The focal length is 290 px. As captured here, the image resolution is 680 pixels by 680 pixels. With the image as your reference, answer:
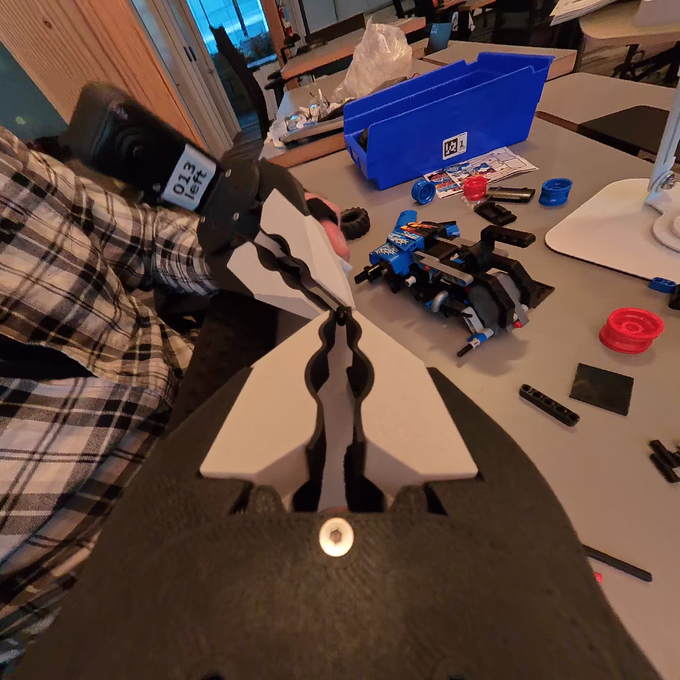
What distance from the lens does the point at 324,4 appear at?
433.7cm

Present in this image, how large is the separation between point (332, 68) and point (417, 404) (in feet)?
6.95

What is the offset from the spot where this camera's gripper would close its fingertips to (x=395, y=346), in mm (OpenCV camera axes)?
(20, 17, -48)

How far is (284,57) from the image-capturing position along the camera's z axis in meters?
2.08

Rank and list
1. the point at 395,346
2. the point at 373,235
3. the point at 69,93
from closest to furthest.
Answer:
the point at 395,346 < the point at 373,235 < the point at 69,93

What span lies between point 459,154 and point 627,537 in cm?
54.3

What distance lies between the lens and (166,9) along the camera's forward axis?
358.7cm

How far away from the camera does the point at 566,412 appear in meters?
0.20

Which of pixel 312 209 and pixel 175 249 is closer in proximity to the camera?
pixel 312 209

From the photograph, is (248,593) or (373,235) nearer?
(248,593)

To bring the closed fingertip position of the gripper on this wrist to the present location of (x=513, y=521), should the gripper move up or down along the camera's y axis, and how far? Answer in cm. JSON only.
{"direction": "down", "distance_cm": 5.0}

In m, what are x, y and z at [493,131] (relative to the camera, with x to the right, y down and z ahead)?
(0.253, -0.343, 0.470)

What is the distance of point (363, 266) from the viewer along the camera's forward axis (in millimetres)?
382

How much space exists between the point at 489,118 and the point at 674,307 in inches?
15.57

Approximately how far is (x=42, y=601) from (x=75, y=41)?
793 mm

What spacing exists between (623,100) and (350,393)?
70.4 cm

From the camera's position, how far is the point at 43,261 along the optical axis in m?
0.24

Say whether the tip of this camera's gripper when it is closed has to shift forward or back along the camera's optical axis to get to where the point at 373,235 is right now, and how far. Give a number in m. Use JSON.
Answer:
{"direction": "forward", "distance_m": 0.271}

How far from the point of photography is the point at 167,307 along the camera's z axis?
560mm

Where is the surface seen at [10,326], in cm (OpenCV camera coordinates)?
(-24.6, -1.0, 21.3)

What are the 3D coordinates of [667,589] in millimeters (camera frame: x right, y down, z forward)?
(163, 124, 142)

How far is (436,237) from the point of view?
0.930 ft

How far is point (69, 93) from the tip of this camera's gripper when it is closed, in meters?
0.77

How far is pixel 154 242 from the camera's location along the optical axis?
371 mm

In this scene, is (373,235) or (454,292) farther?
(373,235)

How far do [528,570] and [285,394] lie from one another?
6.3 cm

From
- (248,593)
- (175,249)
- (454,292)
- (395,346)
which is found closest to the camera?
(248,593)
